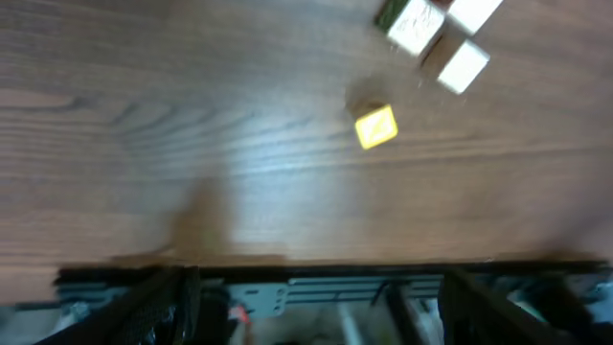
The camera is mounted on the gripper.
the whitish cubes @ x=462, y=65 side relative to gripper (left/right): right
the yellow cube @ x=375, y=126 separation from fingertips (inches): 7
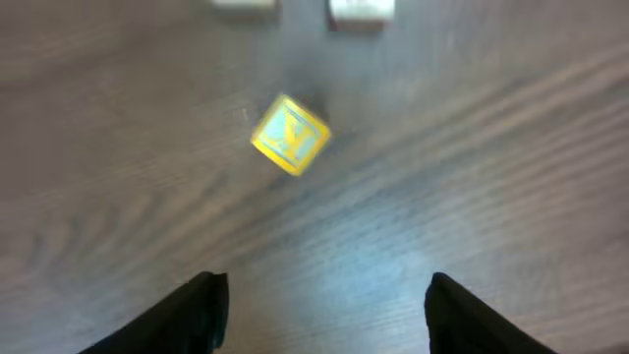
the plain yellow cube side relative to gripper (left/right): left
